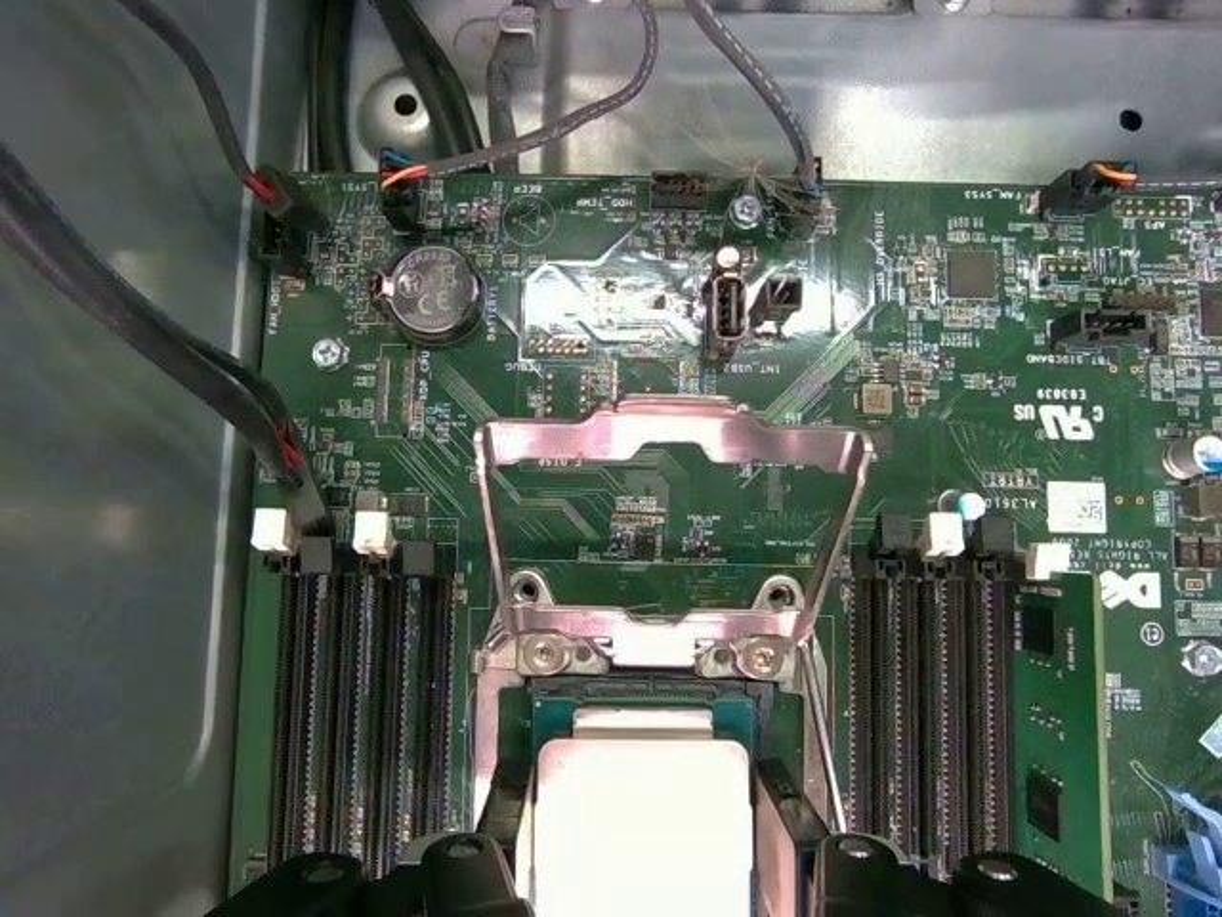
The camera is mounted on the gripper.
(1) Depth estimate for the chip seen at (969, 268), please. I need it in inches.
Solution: 6.8
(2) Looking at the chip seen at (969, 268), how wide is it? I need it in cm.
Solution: 1.1
